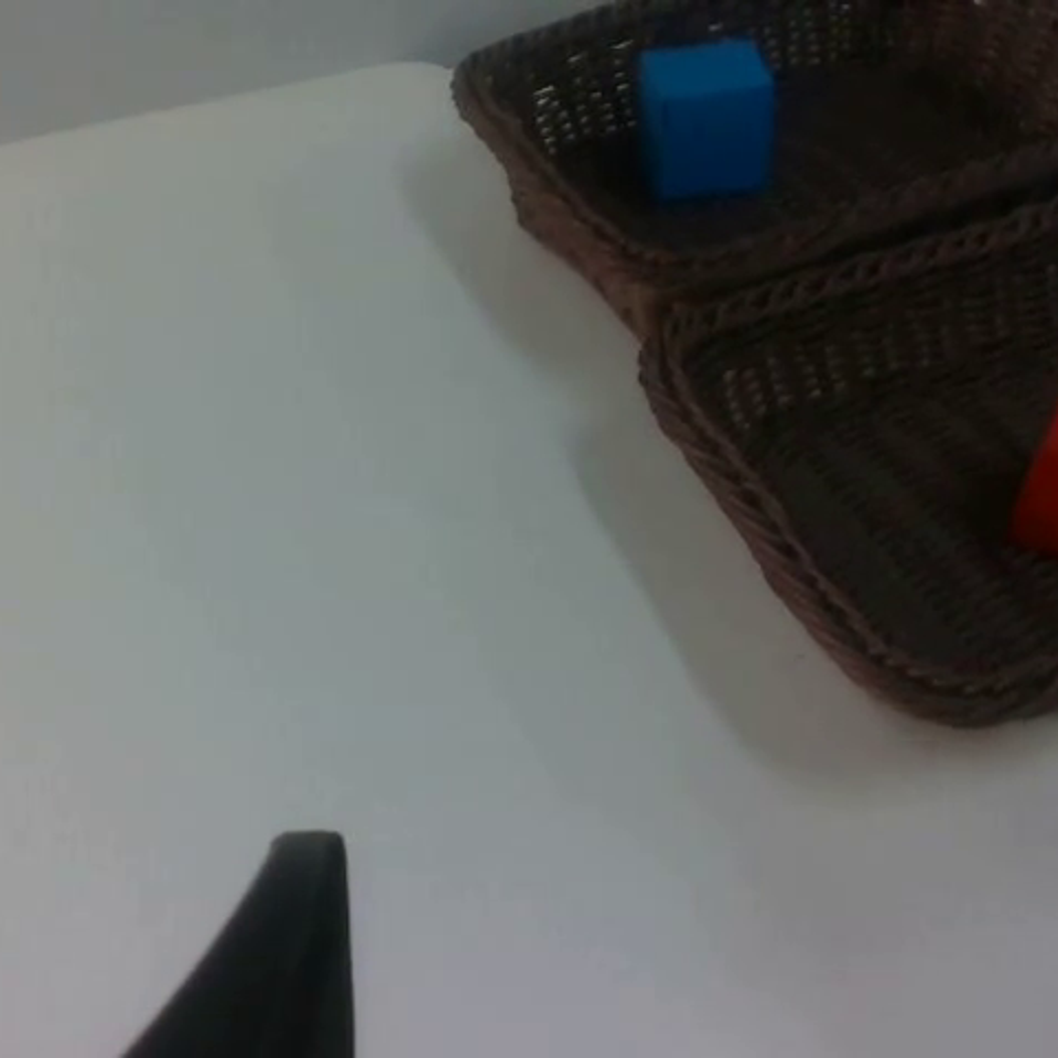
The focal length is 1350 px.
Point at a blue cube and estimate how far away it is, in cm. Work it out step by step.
Location: (704, 115)
Edge pixels: (702, 44), (715, 194)
Size in the image = sqrt((715 - 702)**2 + (194 - 44)**2) = 151 px
Physical size ~ 6.5 cm
Depth = focal length * physical size / size in the image = 1350 * 6.5 / 151 = 58.1 cm
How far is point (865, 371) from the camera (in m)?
0.528
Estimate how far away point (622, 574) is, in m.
0.507
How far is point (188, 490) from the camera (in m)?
0.554
